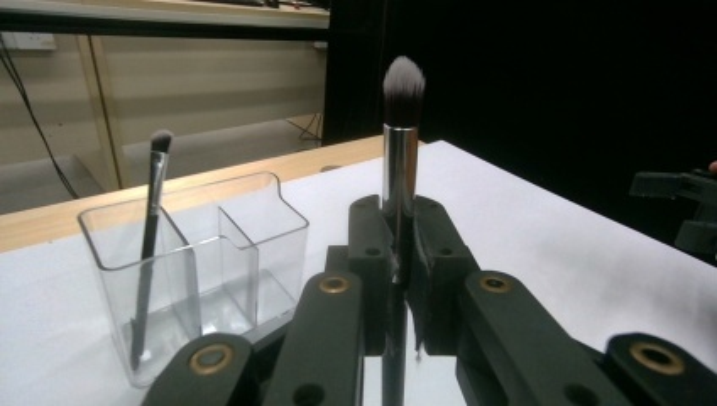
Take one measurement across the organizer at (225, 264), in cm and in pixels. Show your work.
Physical size ≈ 12.3 cm
Edge pixels: (106, 301), (305, 241)
Size in pixels = √((305 − 106)² + (301 − 241)²) = 208 px
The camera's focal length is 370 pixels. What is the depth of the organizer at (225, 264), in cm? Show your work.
Depth = focal length × physical size ÷ size in pixels = 370 × 12.3 ÷ 208 = 21.9 cm
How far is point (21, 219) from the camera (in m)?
0.373
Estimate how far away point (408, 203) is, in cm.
8.7
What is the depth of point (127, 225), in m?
0.229
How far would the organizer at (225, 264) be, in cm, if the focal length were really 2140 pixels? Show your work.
Depth = focal length × physical size ÷ size in pixels = 2140 × 12.3 ÷ 208 = 126.5 cm
